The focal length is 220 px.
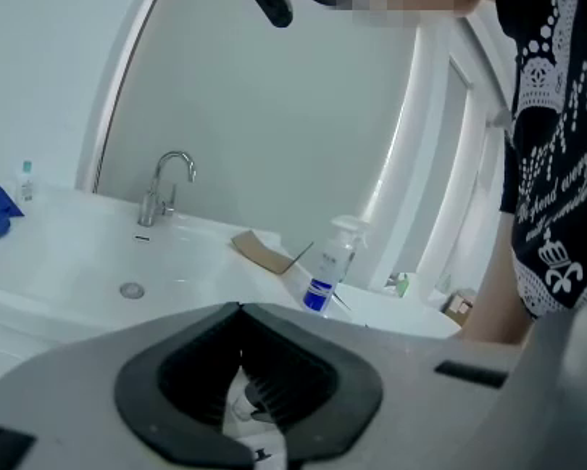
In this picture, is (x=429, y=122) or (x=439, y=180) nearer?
(x=429, y=122)

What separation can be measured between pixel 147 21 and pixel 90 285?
0.96 metres

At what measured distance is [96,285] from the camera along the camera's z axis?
312 millimetres

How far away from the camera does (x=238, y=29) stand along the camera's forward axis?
66.0 centimetres

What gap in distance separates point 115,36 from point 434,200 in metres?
2.44

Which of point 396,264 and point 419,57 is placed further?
point 396,264

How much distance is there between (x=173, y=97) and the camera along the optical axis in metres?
0.65

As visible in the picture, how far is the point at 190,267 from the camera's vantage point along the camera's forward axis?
0.54 m

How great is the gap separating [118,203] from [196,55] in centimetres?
66.0

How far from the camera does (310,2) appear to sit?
2.478 feet

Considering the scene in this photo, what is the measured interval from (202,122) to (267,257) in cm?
59.5

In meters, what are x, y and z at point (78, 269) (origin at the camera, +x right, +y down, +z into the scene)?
(-0.424, 0.090, 0.313)

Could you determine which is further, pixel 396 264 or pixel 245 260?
pixel 396 264

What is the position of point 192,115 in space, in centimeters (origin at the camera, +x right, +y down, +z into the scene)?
(-39.0, -47.5, 71.7)

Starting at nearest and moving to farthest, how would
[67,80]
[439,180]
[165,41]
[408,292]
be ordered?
[67,80]
[165,41]
[439,180]
[408,292]

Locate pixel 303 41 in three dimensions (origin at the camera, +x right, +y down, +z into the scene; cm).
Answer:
(10.1, -91.7, 82.4)

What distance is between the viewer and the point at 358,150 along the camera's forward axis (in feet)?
4.12

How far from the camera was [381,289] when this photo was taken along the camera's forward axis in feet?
5.28

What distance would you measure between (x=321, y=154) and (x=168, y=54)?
0.86 m

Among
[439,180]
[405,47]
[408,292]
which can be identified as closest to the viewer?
[405,47]

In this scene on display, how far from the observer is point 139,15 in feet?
1.39

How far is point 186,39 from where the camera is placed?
0.58 m

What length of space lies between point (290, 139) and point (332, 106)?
31.7cm
